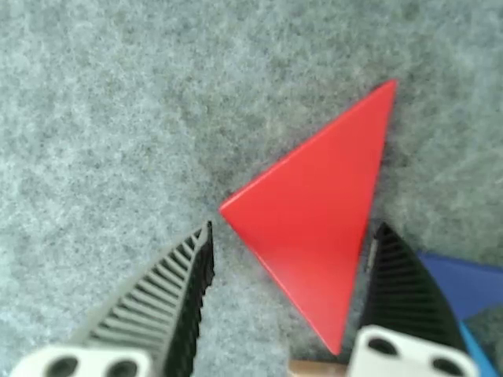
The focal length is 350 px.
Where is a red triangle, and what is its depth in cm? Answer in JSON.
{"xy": [301, 215], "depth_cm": 11.5}
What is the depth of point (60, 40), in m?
0.117
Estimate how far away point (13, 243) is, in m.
0.132
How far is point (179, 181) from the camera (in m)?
0.125
